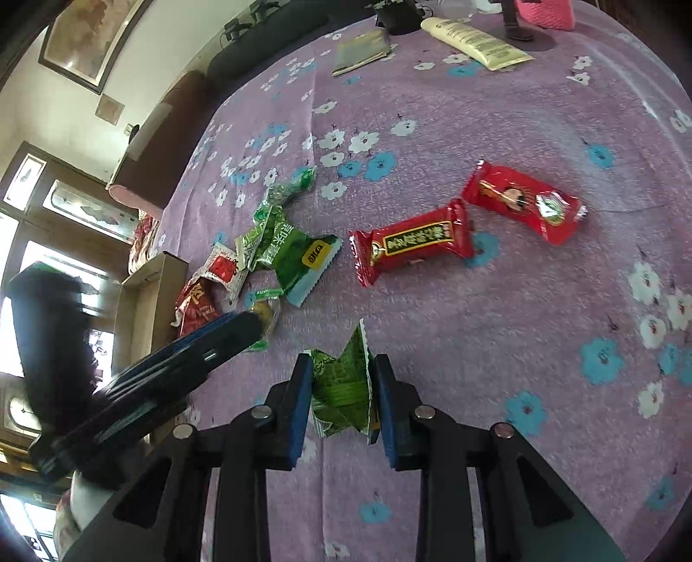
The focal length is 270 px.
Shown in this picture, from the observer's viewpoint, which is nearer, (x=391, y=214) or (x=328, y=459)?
(x=328, y=459)

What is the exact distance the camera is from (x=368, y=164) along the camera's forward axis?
7.06 inches

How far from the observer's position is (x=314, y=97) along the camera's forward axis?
9.97 inches

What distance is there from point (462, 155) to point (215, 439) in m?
0.191

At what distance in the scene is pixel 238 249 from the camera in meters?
0.217

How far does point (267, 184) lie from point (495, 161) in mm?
204

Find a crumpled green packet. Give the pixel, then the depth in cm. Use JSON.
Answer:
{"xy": [343, 389], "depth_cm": 10.9}

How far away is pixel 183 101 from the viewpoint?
1027mm

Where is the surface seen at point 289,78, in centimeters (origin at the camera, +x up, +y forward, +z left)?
(35.9, 33.1, 9.0)

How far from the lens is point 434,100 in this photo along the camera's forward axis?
16.2 centimetres

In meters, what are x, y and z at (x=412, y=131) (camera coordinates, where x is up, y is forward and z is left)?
(0.119, 0.166, -0.052)

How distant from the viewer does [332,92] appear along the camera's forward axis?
0.239 m

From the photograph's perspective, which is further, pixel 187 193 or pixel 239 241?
pixel 187 193

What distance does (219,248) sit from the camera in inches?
9.51

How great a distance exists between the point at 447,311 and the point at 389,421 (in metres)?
0.070

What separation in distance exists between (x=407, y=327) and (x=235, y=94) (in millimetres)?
637

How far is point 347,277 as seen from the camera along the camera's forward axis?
164 mm
